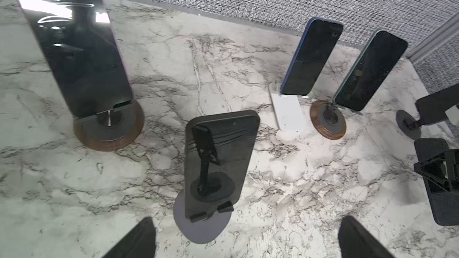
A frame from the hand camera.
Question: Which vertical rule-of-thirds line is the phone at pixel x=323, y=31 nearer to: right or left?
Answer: right

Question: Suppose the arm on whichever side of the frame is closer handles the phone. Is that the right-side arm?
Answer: yes

